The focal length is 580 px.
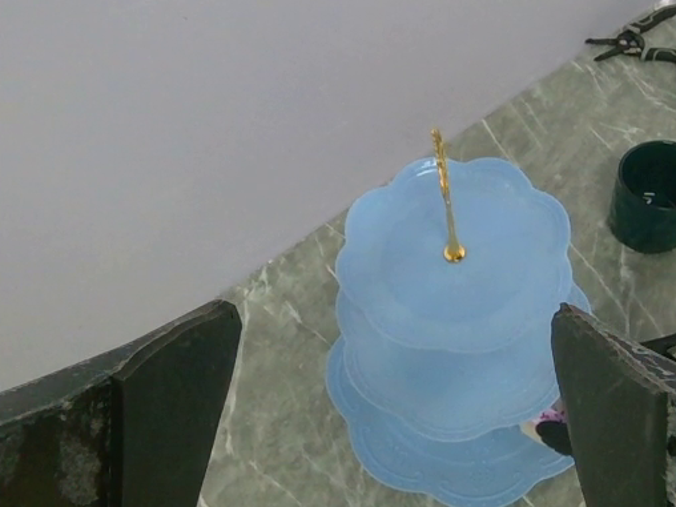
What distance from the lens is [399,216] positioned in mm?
403

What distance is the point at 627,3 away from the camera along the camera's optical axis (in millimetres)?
743

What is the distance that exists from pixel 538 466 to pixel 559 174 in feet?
1.102

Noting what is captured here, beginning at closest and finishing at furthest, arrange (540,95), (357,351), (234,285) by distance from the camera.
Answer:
(357,351)
(234,285)
(540,95)

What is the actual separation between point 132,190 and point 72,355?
0.642 ft

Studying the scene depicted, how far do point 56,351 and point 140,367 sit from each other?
55.1 centimetres

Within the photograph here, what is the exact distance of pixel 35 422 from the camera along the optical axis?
0.078 metres

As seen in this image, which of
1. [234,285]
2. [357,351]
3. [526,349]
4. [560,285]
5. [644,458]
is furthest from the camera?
[234,285]

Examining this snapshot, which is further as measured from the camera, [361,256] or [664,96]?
[664,96]

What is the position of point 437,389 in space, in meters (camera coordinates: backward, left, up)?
(-0.432, -0.076, -0.103)

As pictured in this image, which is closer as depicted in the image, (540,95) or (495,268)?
(495,268)

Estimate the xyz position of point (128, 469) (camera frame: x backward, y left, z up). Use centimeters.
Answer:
(-9.9, 3.4, -3.5)

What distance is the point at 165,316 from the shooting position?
2.110 ft

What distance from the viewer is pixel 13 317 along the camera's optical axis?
0.545 metres

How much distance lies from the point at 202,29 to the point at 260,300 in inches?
11.33

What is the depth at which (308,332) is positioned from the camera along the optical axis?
0.610m

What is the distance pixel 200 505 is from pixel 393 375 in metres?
0.231

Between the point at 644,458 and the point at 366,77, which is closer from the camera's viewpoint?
the point at 644,458

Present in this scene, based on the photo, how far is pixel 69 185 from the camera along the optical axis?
1.616 ft

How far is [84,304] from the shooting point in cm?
57.5

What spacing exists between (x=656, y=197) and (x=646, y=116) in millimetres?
148

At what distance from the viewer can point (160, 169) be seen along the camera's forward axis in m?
0.528

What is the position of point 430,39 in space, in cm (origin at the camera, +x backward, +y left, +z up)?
(-60.0, -9.9, 22.8)
